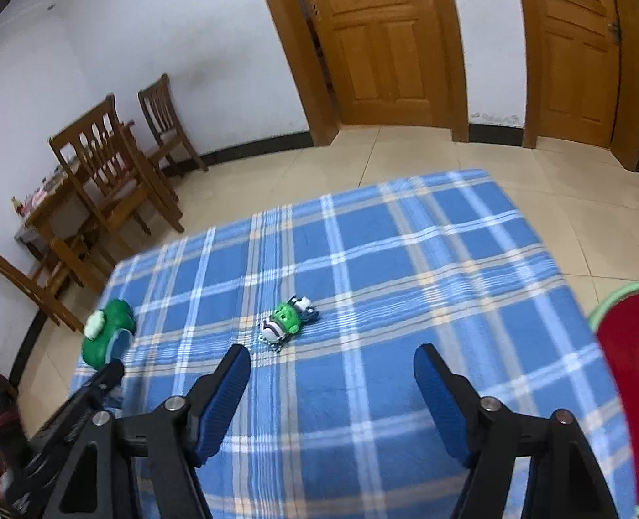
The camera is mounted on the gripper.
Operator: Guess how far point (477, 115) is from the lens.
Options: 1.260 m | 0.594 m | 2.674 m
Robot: 1.260 m
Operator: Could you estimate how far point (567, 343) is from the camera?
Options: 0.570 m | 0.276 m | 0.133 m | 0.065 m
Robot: 0.133 m
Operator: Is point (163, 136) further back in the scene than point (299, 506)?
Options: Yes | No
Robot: Yes
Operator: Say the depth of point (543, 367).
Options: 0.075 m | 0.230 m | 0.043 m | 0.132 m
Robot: 0.132 m
